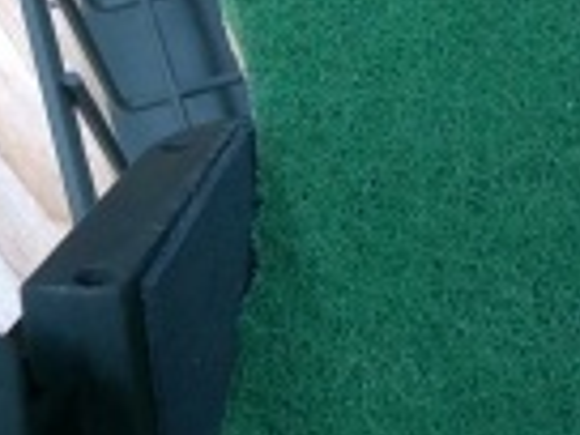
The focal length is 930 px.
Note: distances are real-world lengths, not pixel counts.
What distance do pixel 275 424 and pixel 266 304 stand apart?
11mm

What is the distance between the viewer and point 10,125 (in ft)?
0.846

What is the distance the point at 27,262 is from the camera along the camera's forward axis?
0.242 m

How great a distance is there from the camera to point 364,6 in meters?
0.092

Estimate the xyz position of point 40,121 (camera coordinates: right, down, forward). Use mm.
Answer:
(-63, -26, 257)

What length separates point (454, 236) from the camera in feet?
0.277

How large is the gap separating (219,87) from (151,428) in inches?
6.32

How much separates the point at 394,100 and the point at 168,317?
0.031 metres

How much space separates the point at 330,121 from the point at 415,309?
2.0 centimetres

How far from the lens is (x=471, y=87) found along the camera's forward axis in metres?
0.088

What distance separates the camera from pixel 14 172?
0.826ft

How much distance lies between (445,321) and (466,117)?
0.77 inches

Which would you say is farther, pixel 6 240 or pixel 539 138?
pixel 6 240

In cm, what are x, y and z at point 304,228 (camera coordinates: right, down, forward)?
(0.2, 0.1, 8.8)

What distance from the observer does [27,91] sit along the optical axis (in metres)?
0.261

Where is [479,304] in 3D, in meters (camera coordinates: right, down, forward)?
(0.017, 0.008, 0.082)

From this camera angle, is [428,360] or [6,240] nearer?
[428,360]

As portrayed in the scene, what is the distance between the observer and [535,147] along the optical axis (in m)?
0.085

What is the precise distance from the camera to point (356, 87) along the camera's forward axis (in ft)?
0.295

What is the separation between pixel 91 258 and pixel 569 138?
44 mm
